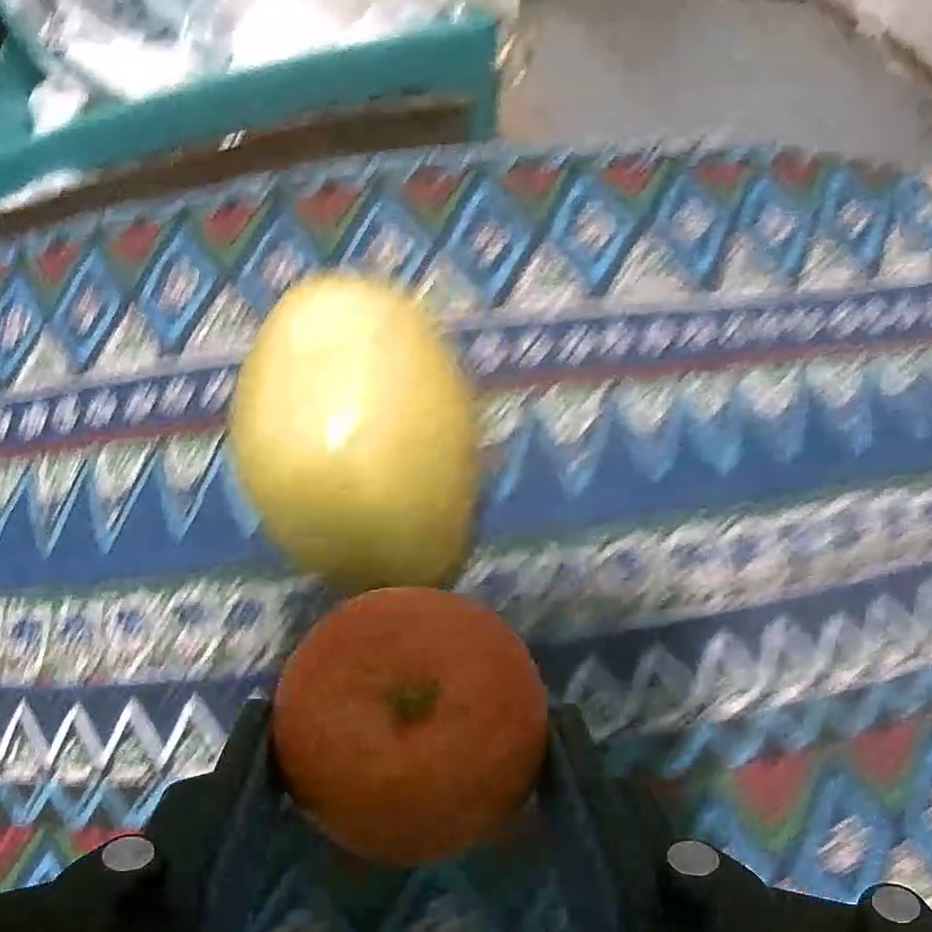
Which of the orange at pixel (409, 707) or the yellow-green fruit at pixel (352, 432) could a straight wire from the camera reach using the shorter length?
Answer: the orange
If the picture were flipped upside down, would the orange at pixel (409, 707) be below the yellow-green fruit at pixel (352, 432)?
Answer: no
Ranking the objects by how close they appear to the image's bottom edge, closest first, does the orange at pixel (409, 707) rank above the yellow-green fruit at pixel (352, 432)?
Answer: yes
